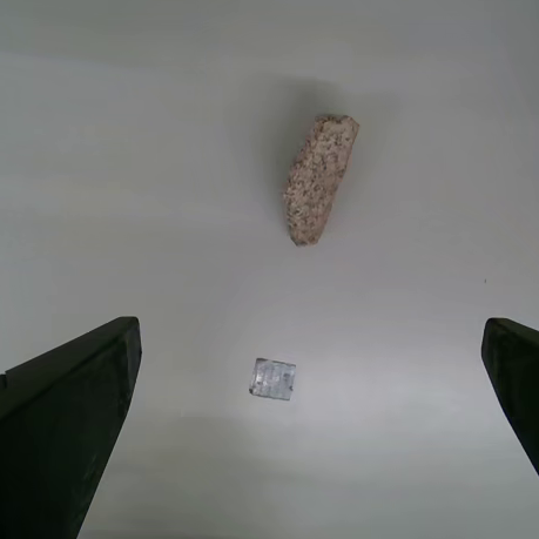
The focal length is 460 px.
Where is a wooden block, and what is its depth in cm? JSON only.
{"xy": [319, 166], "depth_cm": 21.8}
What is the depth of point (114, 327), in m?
0.098
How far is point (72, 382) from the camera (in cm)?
7.6
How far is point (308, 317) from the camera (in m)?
0.271
